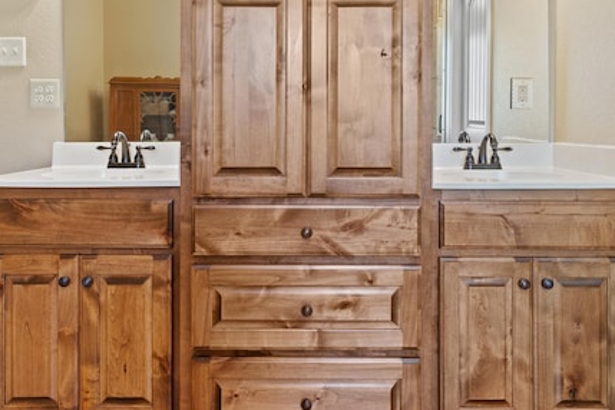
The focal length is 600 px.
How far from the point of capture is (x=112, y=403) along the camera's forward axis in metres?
1.91

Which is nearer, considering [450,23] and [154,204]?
[154,204]

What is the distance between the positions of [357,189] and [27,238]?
1025mm

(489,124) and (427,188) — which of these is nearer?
(427,188)

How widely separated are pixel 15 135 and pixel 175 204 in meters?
1.09

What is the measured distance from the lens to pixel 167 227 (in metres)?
1.85

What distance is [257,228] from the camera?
1.78 m

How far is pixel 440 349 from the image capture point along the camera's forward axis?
192cm

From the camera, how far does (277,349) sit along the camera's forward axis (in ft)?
5.90

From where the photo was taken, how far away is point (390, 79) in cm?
173

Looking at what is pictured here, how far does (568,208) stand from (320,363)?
35.3 inches

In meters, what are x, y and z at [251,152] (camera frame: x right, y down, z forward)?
(-0.16, -0.15, 1.76)

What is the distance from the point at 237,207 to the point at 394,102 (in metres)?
0.55

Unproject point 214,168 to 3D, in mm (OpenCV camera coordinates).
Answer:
(-273, -108, 1761)

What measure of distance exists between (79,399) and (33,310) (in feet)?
1.02

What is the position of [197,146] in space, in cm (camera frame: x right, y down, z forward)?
(-32, -17, 175)

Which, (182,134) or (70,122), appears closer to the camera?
(182,134)

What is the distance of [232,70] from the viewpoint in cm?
173

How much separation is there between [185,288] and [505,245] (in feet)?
3.24

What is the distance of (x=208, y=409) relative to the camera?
1.81 metres

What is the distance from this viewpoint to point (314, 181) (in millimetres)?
1767
